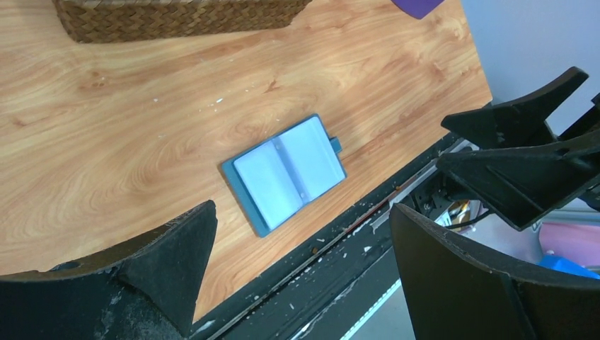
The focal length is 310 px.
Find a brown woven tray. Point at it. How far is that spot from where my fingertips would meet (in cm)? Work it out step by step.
Where the fingertips would meet: pixel (302, 208), depth ≈ 14.9 cm
Brown woven tray: pixel (98, 20), depth ≈ 26.7 cm
Ahead = object depth - fingertip depth = 26.7 - 14.9 = 11.8 cm
Right of the fingertips ≈ -18.1 cm
Down from the fingertips ≈ -15.2 cm
Distance = sqrt(ahead^2 + right^2 + down^2) = sqrt(11.8^2 + (-18.1)^2 + (-15.2)^2) = 26.4 cm
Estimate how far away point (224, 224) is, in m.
0.362
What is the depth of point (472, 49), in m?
0.656
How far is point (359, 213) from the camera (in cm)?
47.3
